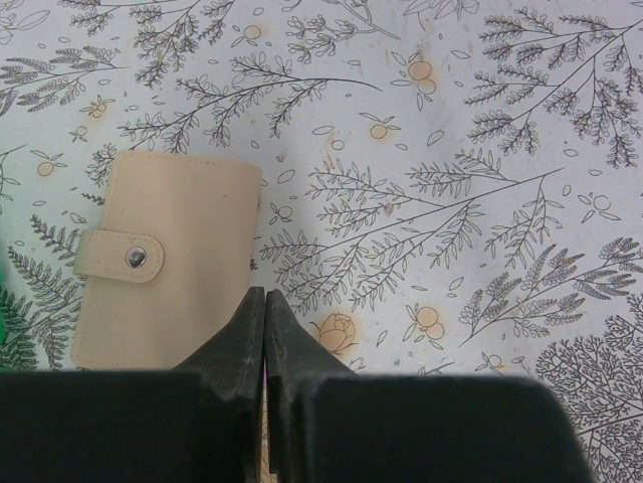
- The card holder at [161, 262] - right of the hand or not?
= no
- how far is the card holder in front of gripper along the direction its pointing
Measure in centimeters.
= 4
